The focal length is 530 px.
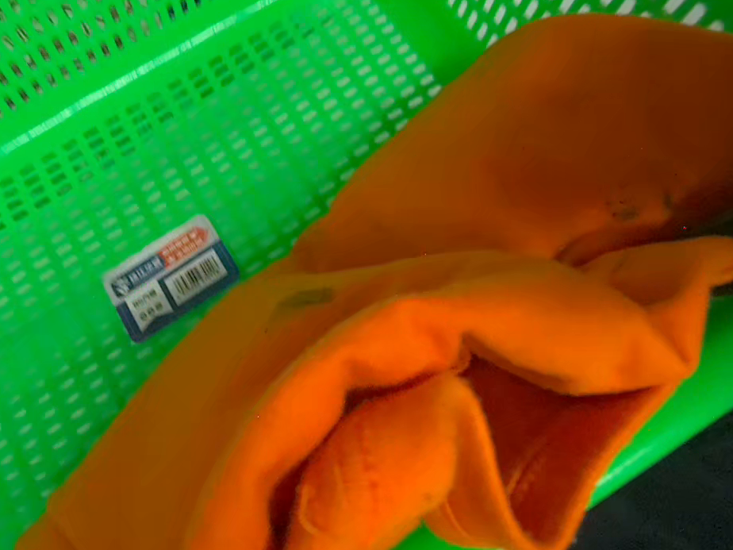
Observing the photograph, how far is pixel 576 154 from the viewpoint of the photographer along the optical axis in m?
0.173

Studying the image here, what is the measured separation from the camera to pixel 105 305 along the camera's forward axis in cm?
21.5

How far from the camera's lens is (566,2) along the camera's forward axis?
0.232 meters

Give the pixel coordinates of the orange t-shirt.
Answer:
(412,337)

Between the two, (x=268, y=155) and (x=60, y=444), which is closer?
(x=60, y=444)

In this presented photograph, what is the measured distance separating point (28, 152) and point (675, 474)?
29.1 centimetres

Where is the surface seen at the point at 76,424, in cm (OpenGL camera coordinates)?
(-12.0, -5.8, -19.9)

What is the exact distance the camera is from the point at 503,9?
25.1cm

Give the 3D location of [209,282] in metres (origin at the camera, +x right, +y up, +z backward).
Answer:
(-0.069, -0.003, -0.222)

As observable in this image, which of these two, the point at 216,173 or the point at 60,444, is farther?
the point at 216,173

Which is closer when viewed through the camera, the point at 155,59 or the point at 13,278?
the point at 13,278

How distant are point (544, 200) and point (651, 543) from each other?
108 millimetres

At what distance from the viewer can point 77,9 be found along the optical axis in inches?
8.46

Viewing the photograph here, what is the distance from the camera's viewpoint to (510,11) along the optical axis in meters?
0.249

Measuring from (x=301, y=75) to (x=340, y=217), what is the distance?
90mm

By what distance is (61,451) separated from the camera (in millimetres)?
196

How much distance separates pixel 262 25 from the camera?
0.269 metres

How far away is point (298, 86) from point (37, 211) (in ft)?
0.448
